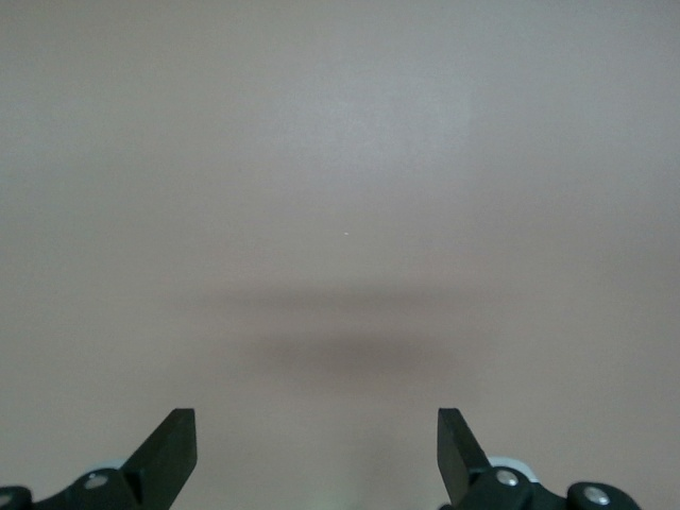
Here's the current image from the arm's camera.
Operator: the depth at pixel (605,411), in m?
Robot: 0.620 m, roughly.
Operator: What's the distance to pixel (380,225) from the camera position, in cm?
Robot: Looks like 58.5 cm.
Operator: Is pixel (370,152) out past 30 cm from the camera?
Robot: yes
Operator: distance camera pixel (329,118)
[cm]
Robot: About 56.3 cm from the camera.
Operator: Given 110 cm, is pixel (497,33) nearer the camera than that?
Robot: yes
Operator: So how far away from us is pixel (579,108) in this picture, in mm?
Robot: Roughly 551 mm from the viewpoint.
